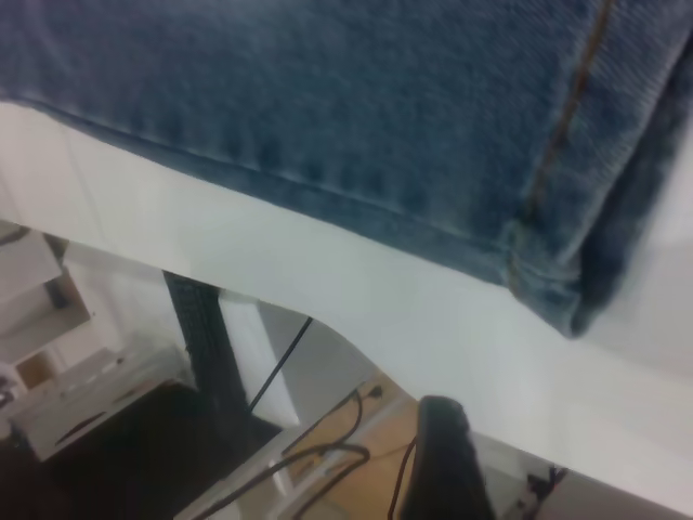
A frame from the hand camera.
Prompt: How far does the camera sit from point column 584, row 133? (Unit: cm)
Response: 14.3 cm.

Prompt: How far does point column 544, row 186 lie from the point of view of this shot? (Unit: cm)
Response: 15.5 cm.

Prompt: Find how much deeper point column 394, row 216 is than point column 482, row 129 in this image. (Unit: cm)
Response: 3.3 cm.

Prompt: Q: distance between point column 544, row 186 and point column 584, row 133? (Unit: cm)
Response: 1.7 cm.

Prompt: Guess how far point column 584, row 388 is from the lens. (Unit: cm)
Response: 17.8 cm.

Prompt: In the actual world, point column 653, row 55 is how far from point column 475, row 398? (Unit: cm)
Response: 12.1 cm.

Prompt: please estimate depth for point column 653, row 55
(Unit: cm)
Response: 12.6 cm.

